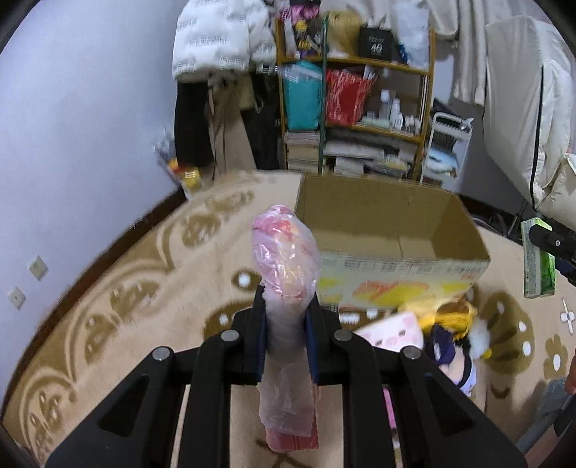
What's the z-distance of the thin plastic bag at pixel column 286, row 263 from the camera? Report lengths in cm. 9.9
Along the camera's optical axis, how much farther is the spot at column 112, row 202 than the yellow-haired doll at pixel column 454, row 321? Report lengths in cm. 66.5
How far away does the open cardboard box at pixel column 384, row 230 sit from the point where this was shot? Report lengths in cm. 35.1
